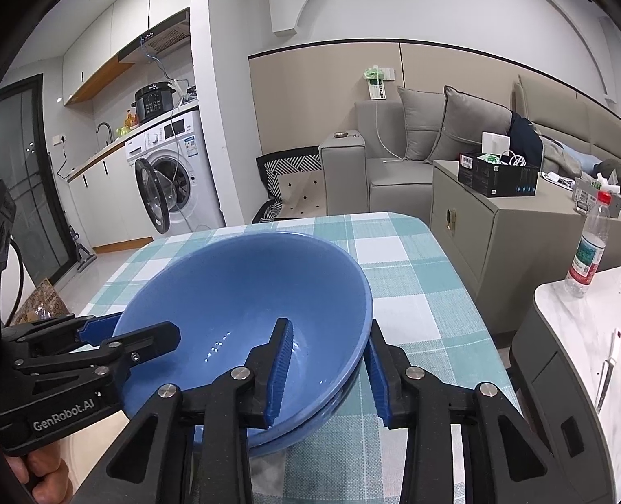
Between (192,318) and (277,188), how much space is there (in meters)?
1.732

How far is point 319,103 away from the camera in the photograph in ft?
4.857

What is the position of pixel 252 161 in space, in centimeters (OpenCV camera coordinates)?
(-39.0, -60.0, 155.2)

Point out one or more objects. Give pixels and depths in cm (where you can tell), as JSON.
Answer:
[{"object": "blue bowl", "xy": [242, 284], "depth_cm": 20.3}, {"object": "grey cabinet", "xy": [497, 227], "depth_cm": 37.8}, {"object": "water bottle", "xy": [588, 247]}]

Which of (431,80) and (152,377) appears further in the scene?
(431,80)

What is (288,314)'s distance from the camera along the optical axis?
0.625 ft

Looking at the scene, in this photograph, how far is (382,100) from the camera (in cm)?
130.5

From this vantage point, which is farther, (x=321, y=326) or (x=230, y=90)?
(x=230, y=90)

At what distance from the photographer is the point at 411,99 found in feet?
3.733

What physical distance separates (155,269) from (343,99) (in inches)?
60.73

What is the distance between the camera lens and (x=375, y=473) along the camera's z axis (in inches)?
4.84

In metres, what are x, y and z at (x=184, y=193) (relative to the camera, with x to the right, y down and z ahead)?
(-0.755, -0.353, 1.327)

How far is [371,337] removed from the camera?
102 millimetres

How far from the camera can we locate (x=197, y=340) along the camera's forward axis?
7.09 inches

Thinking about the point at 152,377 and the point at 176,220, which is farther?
the point at 176,220

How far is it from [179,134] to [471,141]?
1.518 meters

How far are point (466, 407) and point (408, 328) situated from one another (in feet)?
0.640

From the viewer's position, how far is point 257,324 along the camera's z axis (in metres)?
0.197
